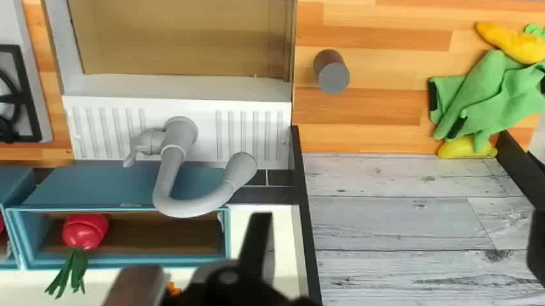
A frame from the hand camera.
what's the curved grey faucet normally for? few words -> running water into a sink
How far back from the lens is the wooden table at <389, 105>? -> approx. 707 mm
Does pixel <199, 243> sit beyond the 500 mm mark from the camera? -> yes
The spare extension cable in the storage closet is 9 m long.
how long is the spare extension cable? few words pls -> 9 m
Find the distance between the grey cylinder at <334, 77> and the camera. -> approx. 620 mm
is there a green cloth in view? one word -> Yes
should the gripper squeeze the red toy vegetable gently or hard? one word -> Gently
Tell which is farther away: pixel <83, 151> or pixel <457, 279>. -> pixel <83, 151>
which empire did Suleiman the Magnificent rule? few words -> the Ottoman Empire
